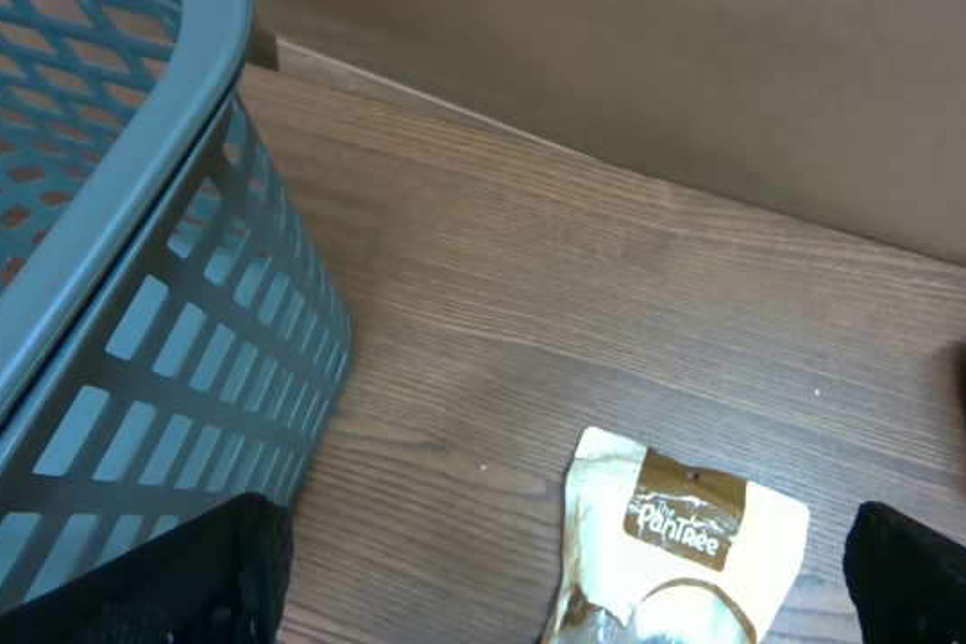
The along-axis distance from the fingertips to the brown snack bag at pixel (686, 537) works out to 7.5 inches.
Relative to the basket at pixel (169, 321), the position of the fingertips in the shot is lower.
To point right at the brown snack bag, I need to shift 3.0 inches to the right and 8.0 inches down.
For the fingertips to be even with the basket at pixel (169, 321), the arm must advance 3.8 inches.
